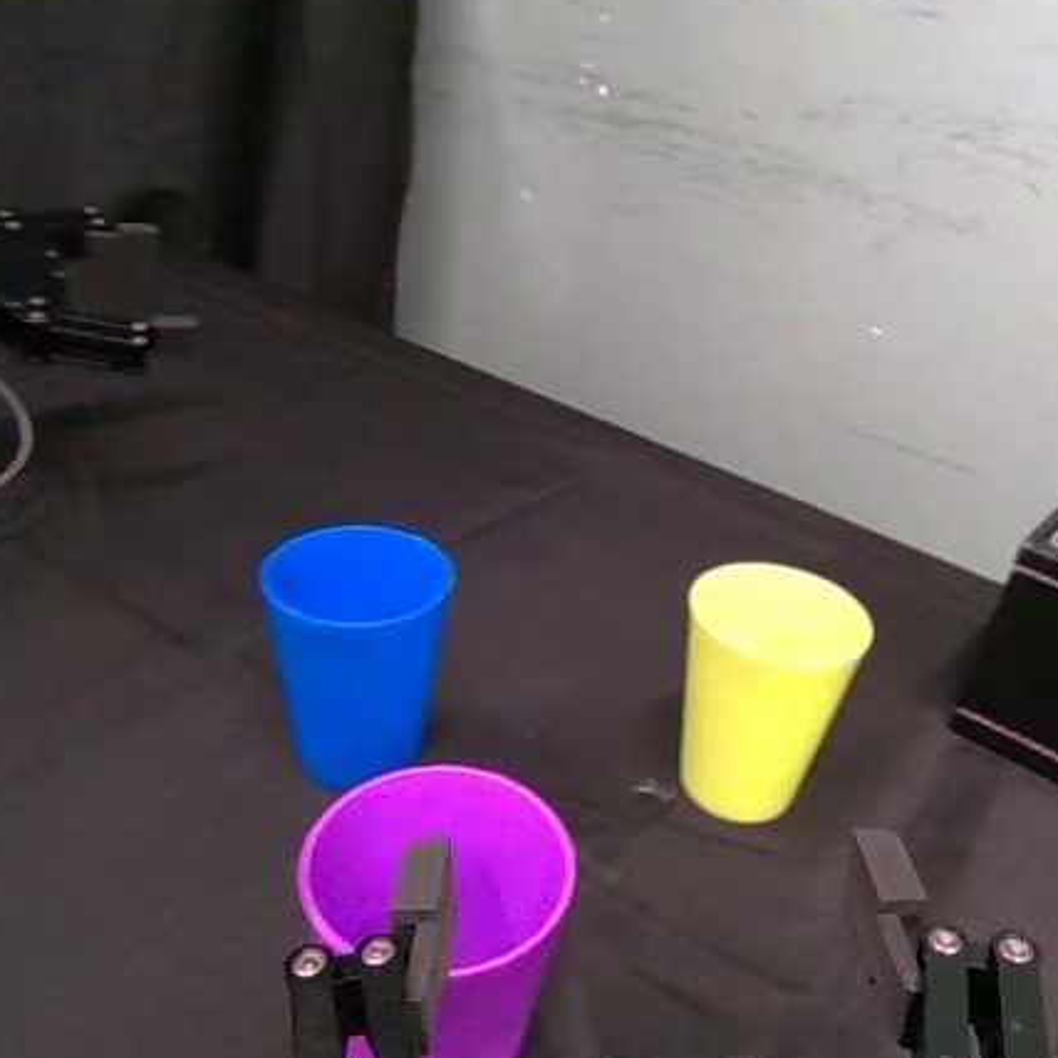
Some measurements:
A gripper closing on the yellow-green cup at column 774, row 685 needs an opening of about 55 mm.
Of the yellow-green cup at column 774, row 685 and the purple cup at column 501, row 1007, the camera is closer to the purple cup.
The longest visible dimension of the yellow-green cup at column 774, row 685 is 95 mm.
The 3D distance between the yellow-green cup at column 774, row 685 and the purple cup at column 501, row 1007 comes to 142 mm.
